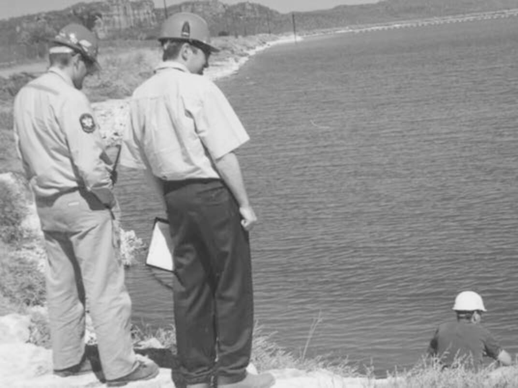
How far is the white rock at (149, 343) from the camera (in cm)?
764.5
